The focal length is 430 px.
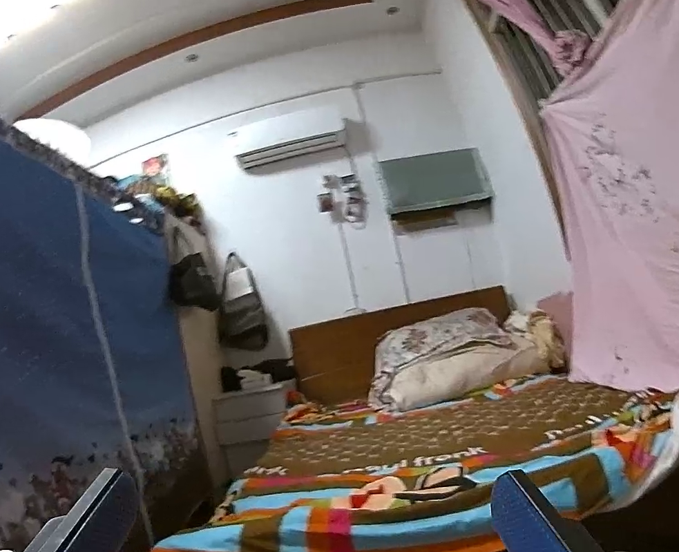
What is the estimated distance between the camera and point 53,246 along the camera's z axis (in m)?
1.112

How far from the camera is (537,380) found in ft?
5.948

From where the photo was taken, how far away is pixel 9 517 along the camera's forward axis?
0.614 m

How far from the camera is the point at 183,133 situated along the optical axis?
120.69 inches

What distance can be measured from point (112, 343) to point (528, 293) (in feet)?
7.309

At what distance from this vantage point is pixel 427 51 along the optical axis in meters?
3.086

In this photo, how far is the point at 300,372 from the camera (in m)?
2.588

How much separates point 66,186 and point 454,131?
2.560 meters

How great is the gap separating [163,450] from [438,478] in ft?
3.534

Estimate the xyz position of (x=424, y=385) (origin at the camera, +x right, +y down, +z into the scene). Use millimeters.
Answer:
(415, 516, 1979)

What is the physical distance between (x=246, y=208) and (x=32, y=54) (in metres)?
2.210

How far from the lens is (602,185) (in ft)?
4.699

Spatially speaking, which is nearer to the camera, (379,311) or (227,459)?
(227,459)

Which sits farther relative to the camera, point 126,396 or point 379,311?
point 379,311

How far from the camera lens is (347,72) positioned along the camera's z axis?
3.077 m

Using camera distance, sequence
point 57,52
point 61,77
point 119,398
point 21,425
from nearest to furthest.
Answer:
point 21,425
point 119,398
point 57,52
point 61,77

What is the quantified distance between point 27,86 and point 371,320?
3.353m

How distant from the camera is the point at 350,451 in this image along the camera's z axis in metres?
1.356

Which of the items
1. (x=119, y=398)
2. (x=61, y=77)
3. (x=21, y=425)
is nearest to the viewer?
(x=21, y=425)

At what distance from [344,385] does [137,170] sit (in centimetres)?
228.1

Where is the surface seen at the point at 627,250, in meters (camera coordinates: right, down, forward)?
(1.069, -0.142, 1.322)

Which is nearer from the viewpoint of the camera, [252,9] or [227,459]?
[227,459]

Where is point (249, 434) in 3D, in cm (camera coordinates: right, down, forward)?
(-48.4, 85.3, 215.0)
